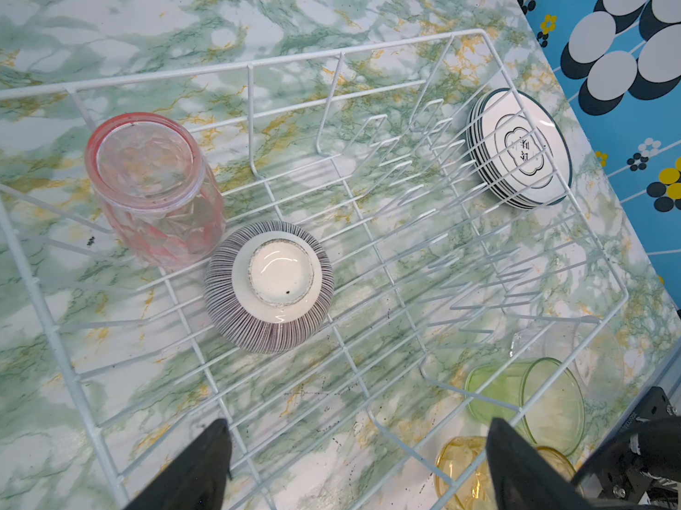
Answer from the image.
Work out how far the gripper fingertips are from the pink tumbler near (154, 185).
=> Something like 180 millimeters.
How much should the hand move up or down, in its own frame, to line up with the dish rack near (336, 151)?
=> It's 26 millimeters up.
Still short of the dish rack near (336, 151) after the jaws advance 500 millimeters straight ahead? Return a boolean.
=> false
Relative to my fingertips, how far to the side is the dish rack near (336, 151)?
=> Best guess: 21 millimeters left.
